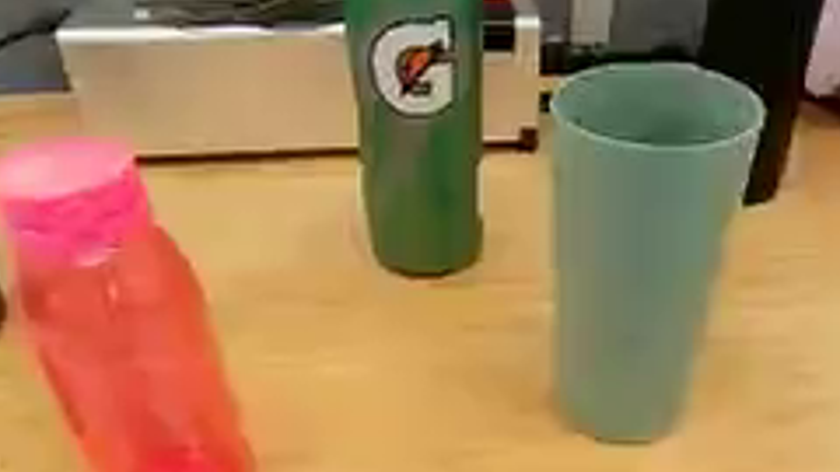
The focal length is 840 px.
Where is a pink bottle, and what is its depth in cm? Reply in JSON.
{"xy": [113, 305], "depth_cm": 29.6}
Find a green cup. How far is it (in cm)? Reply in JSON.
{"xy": [628, 361], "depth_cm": 38.6}
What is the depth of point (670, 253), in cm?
34.5
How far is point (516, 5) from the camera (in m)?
0.637
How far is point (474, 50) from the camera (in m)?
0.461
